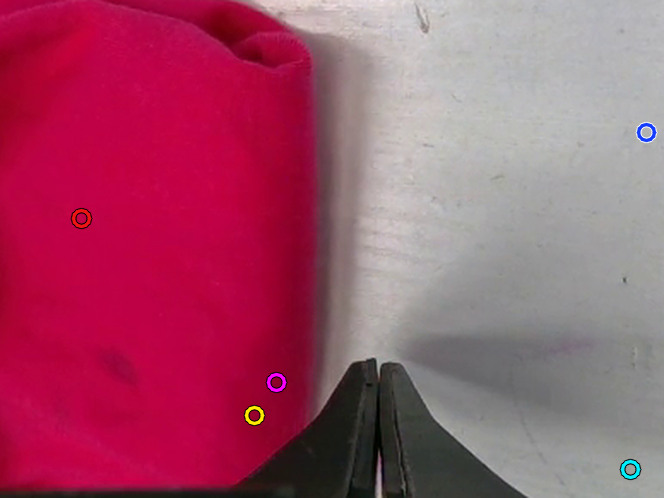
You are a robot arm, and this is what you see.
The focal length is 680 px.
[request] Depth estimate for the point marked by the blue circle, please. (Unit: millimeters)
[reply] approximately 120 mm
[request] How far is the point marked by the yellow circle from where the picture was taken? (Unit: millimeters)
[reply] approximately 156 mm
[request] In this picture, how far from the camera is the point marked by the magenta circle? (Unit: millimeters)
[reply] approximately 153 mm
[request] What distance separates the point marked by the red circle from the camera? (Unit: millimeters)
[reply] approximately 161 mm
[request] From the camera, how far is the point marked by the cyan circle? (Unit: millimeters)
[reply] approximately 143 mm
